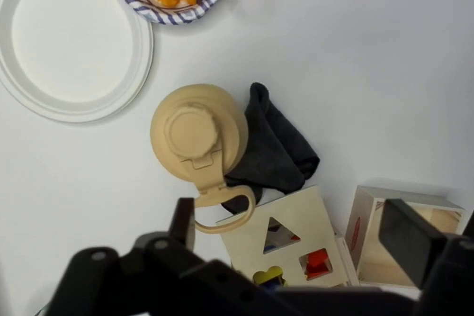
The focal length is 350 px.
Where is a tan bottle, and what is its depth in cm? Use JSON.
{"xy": [198, 123], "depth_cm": 24.7}
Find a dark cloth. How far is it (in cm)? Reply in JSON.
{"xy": [278, 164], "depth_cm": 47.1}
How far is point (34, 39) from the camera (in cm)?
47.4
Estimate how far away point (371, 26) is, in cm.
47.5
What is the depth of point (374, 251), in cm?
53.2
